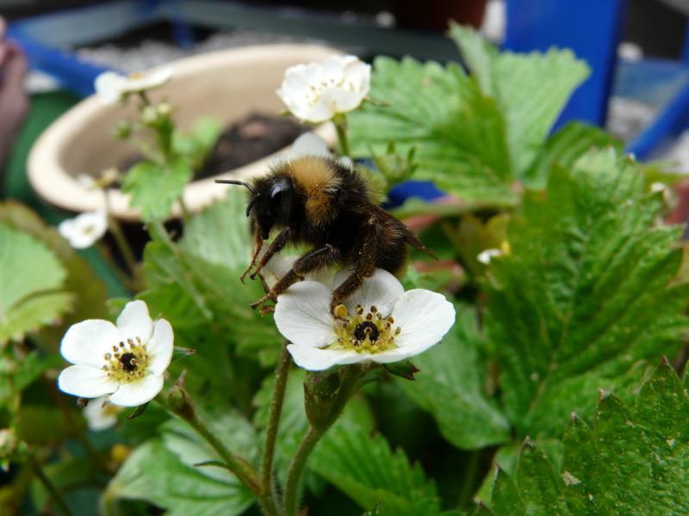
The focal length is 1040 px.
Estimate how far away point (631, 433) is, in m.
0.093
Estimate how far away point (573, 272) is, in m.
0.119
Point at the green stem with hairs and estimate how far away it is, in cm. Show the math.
Pixel: (275, 420)
Opposite edges: (264, 493), (285, 343)
Size in pixels = √((285 - 264)² + (493 - 343)²) = 151 px
True size ≈ 1.4 cm
Depth = focal length × true size / size in pixels = 1040 × 1.4 / 151 = 9.6 cm
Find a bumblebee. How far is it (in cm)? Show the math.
Pixel: (323, 225)
Opposite edges: (218, 181), (433, 254)
Size in pixels = √((433 - 218)² + (254 - 181)²) = 227 px
True size ≈ 2.1 cm
Depth = focal length × true size / size in pixels = 1040 × 2.1 / 227 = 9.6 cm
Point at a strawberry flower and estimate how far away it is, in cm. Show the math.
Pixel: (361, 322)
Opposite edges: (278, 326), (454, 317)
Size in pixels = √((454 - 278)² + (326 - 317)²) = 176 px
True size ≈ 1.6 cm
Depth = focal length × true size / size in pixels = 1040 × 1.6 / 176 = 9.5 cm
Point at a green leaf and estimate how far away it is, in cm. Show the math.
Pixel: (468, 114)
Opposite edges: (352, 133), (586, 75)
Size in pixels = √((586 - 352)² + (133 - 75)²) = 241 px
True size ≈ 3.4 cm
Depth = focal length × true size / size in pixels = 1040 × 3.4 / 241 = 14.7 cm
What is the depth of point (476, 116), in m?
0.142
